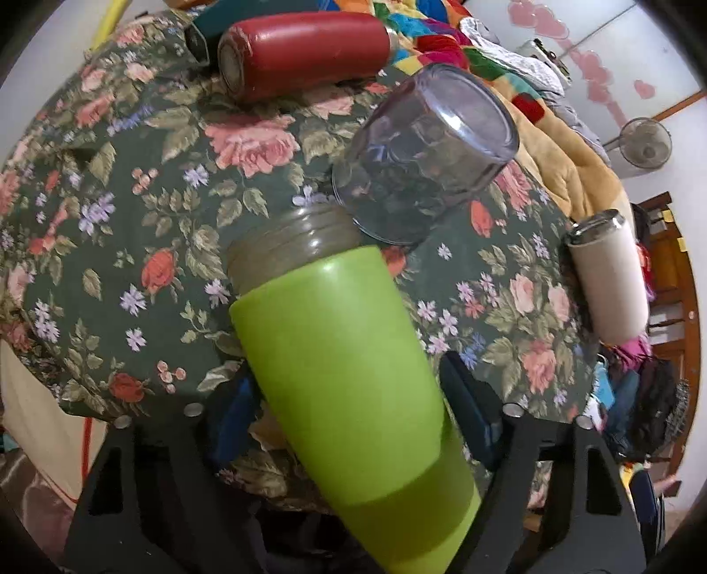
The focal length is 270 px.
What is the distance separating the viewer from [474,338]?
0.536 ft

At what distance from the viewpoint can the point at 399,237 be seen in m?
0.15

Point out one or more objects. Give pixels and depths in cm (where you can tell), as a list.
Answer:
- clear purple cup [420,155]
- green cup [345,380]: 7.4 cm
- white cup [610,274]
- floral cloth [133,221]: 10.7 cm
- red bottle [301,53]: 11.3 cm

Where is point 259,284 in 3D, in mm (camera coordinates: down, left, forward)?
(0, 29, 81)

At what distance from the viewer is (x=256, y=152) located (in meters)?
0.14

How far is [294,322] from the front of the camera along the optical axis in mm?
74

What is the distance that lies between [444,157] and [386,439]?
0.10 m

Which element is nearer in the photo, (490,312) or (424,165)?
(424,165)

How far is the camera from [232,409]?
0.248 ft

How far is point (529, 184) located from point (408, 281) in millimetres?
190

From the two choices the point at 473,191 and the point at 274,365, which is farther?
the point at 473,191

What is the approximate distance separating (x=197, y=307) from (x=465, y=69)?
625mm

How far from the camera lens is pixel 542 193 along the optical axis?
22.9 centimetres

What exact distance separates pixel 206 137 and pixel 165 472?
0.17m

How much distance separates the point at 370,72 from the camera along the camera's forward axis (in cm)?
15.6

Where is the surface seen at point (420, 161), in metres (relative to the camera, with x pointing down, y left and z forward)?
(-0.048, -0.026, 0.097)

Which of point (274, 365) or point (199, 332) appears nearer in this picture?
point (274, 365)

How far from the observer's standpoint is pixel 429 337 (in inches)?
5.96
